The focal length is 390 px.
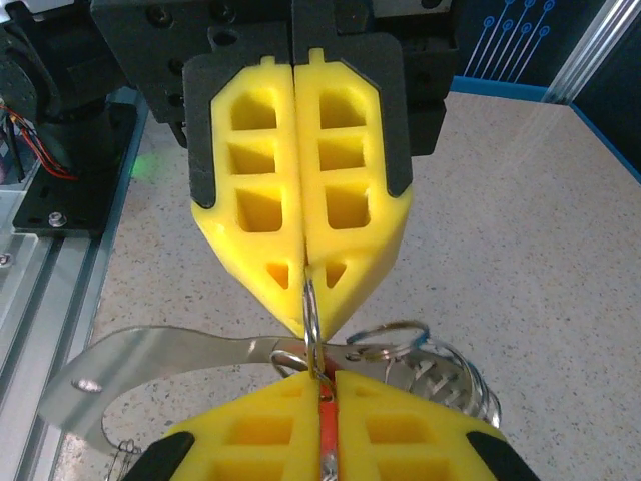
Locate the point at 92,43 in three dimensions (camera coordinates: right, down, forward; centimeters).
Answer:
(-17.6, -15.5, 29.8)

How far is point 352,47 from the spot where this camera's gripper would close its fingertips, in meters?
0.082

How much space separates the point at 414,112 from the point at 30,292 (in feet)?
1.057

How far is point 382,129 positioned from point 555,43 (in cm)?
81.4

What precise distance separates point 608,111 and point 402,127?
80.5 centimetres

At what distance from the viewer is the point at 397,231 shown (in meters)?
0.090

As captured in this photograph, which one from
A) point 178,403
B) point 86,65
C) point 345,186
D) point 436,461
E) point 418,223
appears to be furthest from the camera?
point 418,223

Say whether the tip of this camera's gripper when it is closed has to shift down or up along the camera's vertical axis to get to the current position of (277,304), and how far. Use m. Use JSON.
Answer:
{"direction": "up", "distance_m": 0.021}

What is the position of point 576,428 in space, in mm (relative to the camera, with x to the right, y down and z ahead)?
(208, 150, 317)

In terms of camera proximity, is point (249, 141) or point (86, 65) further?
point (86, 65)

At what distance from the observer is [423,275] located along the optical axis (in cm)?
39.1

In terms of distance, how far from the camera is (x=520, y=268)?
0.423 metres

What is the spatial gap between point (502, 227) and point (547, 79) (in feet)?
1.600

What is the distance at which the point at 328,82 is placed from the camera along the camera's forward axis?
0.093 m

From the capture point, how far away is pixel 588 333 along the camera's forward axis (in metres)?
0.383

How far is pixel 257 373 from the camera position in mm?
298

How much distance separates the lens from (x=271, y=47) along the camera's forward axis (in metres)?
0.098

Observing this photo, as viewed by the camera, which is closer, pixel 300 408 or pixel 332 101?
pixel 300 408

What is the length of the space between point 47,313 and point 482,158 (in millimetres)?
531

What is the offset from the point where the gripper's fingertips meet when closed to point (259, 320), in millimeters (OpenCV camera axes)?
(-53, 28, 234)

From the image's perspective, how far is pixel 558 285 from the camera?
41.7 cm

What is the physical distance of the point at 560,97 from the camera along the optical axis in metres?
0.765

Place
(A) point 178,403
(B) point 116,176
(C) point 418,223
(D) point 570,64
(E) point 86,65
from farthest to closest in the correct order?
1. (D) point 570,64
2. (C) point 418,223
3. (B) point 116,176
4. (E) point 86,65
5. (A) point 178,403

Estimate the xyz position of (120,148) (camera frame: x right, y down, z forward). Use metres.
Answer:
(-0.213, -0.101, 0.411)

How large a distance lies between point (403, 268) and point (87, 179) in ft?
1.046

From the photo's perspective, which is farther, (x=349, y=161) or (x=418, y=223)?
(x=418, y=223)

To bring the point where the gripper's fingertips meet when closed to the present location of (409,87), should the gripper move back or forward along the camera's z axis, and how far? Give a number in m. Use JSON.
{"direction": "forward", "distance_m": 0.034}
